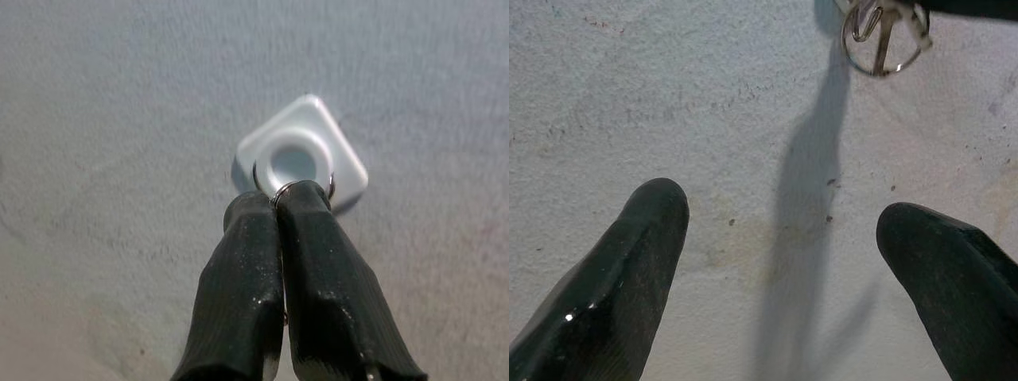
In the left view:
Q1. Estimate the distance that separates point (122, 195) and point (353, 217).
1. 213 mm
2. 425 mm
3. 848 mm
4. 107 mm
A1. 4.

Q2. Distance from camera to point (223, 116) minus distance to point (470, 117): what is it?
1. 17 mm
2. 35 mm
A2. 2.

Q3. Quick one: depth of point (142, 120)?
1. 296 mm
2. 73 mm
3. 147 mm
A3. 3.

